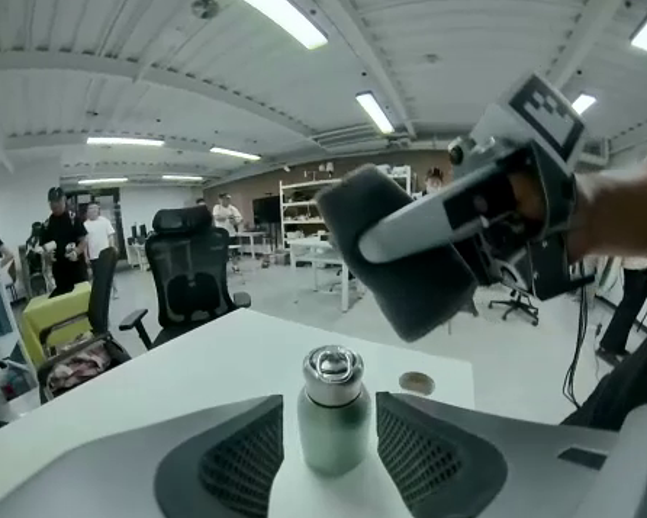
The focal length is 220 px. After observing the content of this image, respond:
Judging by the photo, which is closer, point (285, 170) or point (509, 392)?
point (509, 392)

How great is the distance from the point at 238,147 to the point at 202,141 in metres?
0.848

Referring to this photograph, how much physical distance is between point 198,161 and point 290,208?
113.23 inches

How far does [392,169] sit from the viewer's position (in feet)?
13.145

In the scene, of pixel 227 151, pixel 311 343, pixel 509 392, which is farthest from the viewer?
pixel 227 151

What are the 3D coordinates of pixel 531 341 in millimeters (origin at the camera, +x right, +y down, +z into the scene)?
(2037, 748, 1533)

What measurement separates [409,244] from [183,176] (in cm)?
668.4

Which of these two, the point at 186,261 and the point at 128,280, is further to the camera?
the point at 128,280

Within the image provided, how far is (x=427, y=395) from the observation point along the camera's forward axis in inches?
10.58

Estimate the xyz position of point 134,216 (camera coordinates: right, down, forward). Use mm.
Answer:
(-5098, -1272, 4938)

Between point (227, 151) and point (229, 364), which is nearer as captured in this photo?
point (229, 364)

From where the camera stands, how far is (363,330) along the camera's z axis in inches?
79.29

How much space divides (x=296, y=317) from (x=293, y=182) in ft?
11.950

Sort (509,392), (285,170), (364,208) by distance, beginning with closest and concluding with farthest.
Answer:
1. (364,208)
2. (509,392)
3. (285,170)

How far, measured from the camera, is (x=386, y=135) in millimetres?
3914

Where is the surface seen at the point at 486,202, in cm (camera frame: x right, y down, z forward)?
(9.8, -3.7, 11.4)

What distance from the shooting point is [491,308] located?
2257 millimetres

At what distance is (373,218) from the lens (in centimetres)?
14.4

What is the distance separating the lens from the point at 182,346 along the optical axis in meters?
0.424

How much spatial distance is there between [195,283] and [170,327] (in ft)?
1.053

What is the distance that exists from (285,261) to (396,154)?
336.5 cm

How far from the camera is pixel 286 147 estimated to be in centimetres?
490.9

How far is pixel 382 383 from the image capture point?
1.001ft
